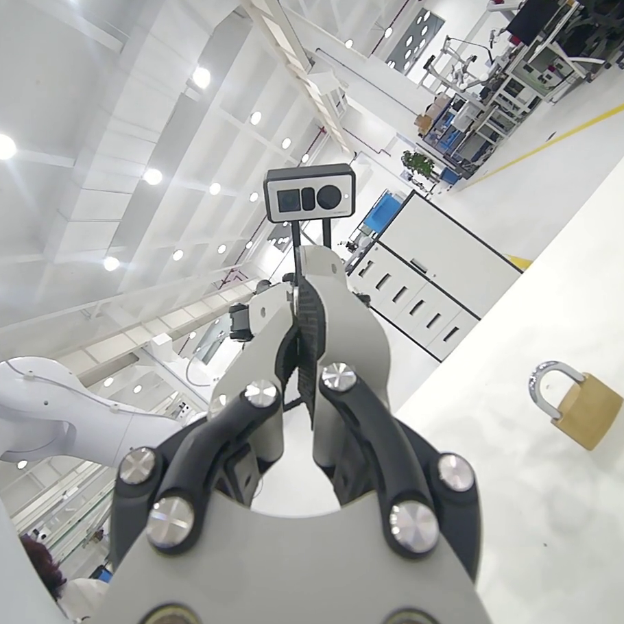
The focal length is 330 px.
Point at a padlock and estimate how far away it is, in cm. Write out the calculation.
Position in the image: (584, 405)
Edges: (553, 424), (590, 374)
Size in pixels = sqrt((590 - 553)^2 + (424 - 374)^2) = 62 px
True size ≈ 4.4 cm
Distance from the camera = focal length * true size / size in pixels = 330 * 4.4 / 62 = 23.4 cm
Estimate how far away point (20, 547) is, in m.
0.32
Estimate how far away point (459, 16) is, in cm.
509.8
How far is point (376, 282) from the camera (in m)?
2.21
